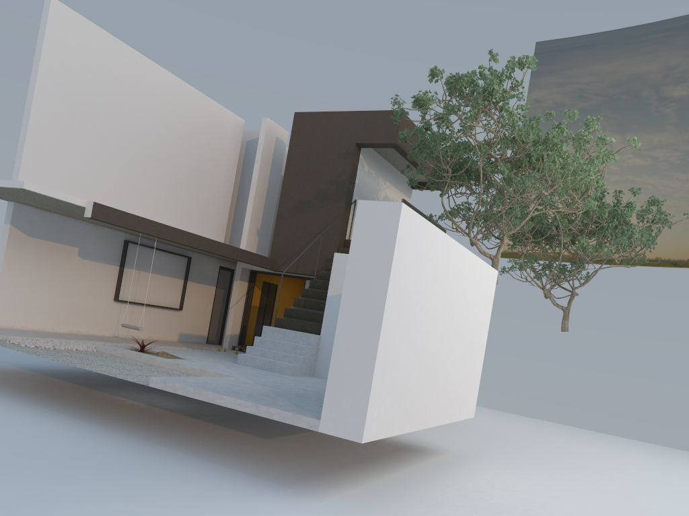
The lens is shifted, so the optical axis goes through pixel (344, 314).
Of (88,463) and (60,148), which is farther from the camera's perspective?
(60,148)

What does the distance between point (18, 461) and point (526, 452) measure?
8429 mm

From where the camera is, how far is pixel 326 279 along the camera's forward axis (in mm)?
12302

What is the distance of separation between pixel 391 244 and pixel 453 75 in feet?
15.0

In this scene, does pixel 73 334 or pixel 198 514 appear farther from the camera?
pixel 73 334

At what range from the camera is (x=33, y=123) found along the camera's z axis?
1028cm

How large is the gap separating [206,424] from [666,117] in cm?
1977

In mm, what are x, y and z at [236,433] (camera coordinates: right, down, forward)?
(-1508, 1664, 8296)

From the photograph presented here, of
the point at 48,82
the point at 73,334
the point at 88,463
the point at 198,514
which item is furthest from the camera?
the point at 73,334

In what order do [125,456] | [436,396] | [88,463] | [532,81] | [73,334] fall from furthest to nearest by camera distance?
1. [532,81]
2. [73,334]
3. [436,396]
4. [125,456]
5. [88,463]

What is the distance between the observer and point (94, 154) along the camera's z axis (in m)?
11.4

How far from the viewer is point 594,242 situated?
71.2ft

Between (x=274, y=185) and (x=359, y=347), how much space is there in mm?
10384

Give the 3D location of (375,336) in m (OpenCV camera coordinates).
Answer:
(0.30, 0.22, 5.74)

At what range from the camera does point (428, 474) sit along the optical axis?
773 cm

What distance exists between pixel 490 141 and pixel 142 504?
8.74 m

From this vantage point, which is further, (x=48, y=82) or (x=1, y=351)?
(x=1, y=351)

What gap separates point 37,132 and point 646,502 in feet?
37.4

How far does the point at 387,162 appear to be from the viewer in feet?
48.4

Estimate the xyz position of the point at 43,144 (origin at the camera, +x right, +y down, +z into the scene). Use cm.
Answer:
(-531, -300, 1049)

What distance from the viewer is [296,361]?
10.2m

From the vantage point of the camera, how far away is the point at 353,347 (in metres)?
5.83

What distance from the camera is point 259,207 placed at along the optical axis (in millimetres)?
14887
